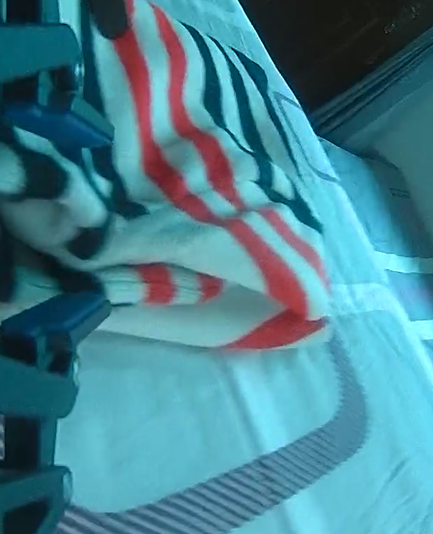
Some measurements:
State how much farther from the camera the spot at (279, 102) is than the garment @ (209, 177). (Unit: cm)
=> Looks like 23.2 cm.
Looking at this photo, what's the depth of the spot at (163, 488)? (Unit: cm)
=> About 19.2 cm.
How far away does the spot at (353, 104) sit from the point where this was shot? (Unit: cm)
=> It's 183.7 cm away.
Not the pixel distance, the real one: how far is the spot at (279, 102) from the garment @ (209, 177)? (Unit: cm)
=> Just about 26.7 cm.
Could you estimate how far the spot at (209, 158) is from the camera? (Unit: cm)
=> About 26.7 cm from the camera.
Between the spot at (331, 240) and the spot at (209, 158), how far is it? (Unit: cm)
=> It's about 17.7 cm.
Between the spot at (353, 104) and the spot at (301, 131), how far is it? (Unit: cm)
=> The distance is about 148.6 cm.
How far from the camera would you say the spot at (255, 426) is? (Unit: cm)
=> Depth: 24.5 cm.
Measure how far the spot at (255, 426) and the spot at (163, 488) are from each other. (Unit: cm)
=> Around 6.7 cm, point to point.
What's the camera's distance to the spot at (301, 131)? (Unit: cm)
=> Roughly 49.2 cm from the viewpoint.
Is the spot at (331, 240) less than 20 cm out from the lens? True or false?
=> False.
